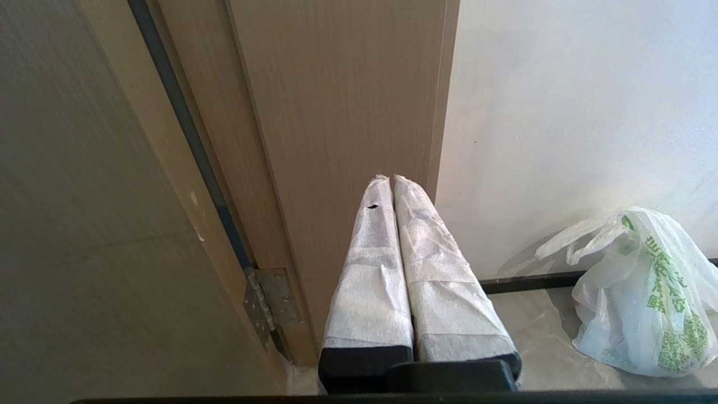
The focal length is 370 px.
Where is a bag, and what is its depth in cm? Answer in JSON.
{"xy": [644, 295], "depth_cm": 64.8}
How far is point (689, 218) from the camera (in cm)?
76.5
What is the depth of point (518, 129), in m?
0.576
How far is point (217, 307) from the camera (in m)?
0.463
